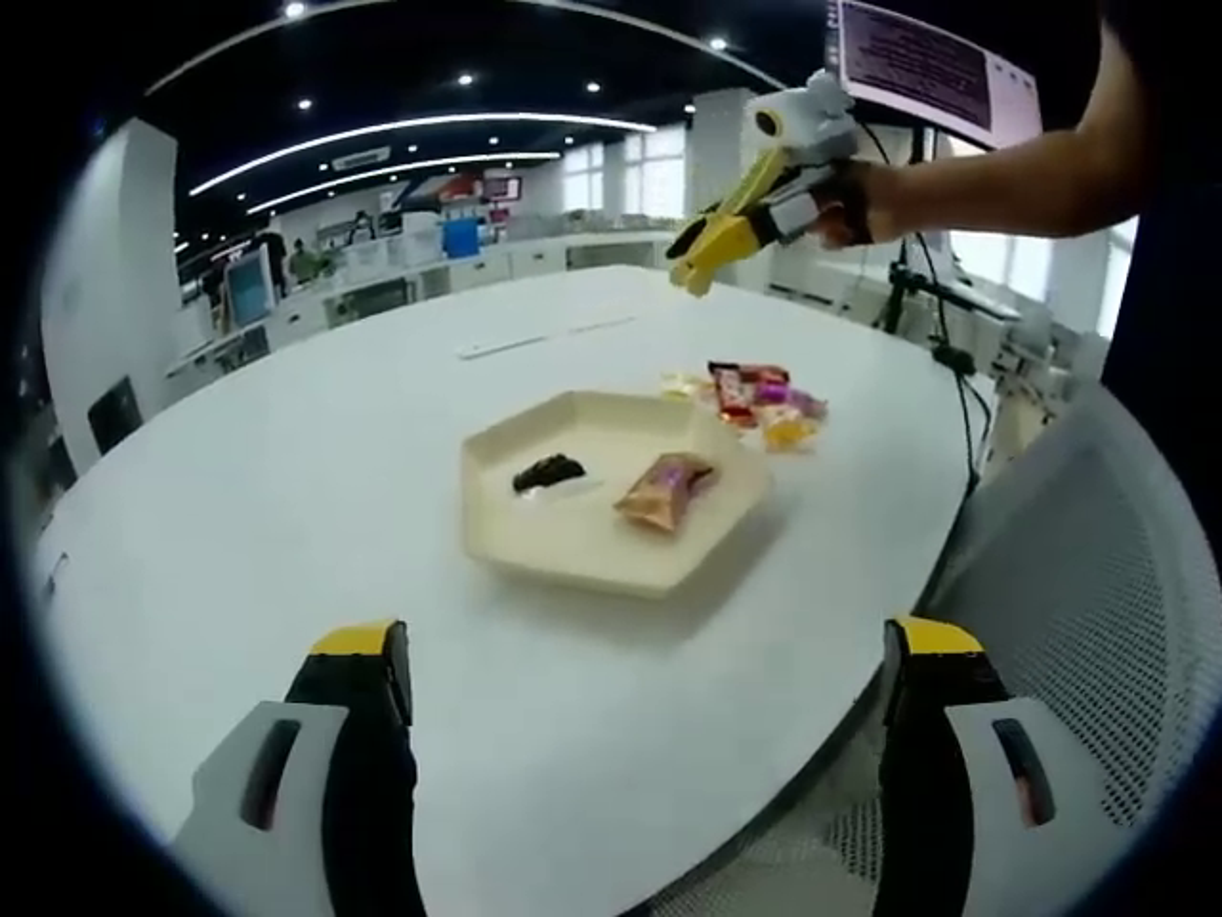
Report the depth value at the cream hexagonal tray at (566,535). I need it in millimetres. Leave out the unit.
247
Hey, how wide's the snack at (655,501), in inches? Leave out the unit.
1.4
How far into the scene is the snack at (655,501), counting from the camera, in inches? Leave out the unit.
9.8
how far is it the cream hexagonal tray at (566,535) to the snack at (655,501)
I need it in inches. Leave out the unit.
2.4
